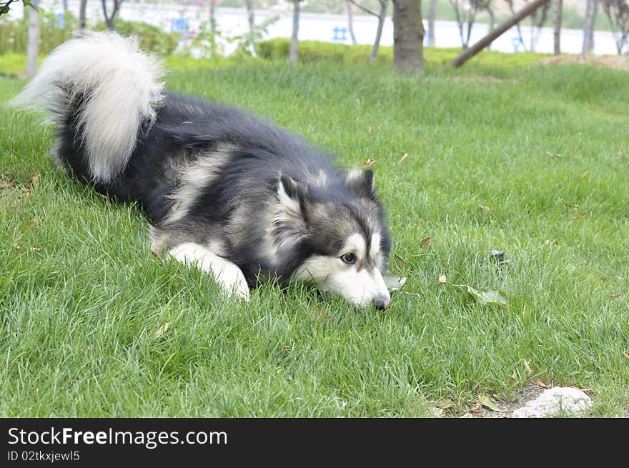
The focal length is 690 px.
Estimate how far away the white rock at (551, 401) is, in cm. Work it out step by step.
Endpoints: (512, 411), (592, 404)
Real size ~ 32.3 cm
Size in the image = sqrt((592 - 512)**2 + (411 - 404)**2) = 80 px
Depth = focal length * real size / size in the image = 690 * 32.3 / 80 = 278.6 cm
